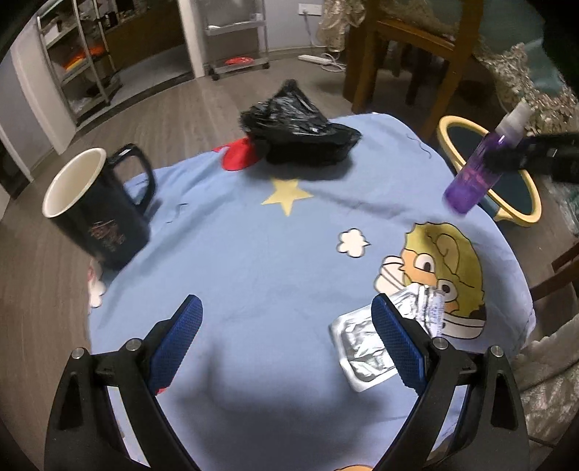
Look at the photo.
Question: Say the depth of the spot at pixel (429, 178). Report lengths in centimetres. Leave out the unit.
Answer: 25.8

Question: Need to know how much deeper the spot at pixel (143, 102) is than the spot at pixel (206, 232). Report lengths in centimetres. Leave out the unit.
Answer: 76.0

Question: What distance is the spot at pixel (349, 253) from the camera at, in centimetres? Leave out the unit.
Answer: 21.3

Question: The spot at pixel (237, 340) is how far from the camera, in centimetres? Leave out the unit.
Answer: 17.2

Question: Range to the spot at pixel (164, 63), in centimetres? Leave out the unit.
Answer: 154.4

